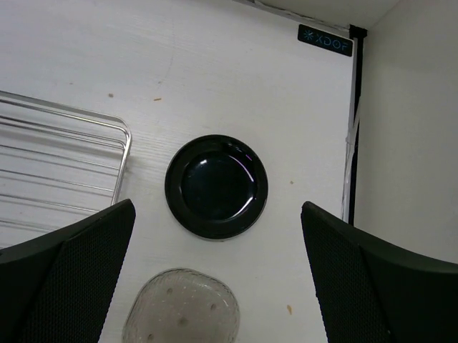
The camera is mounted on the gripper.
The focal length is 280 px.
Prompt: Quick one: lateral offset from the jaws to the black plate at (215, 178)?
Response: 1.5 centimeters left

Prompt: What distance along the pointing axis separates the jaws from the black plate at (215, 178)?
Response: 17.8 centimeters

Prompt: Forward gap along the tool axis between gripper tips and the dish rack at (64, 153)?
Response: 18.1 centimeters

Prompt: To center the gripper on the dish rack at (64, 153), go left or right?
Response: Left

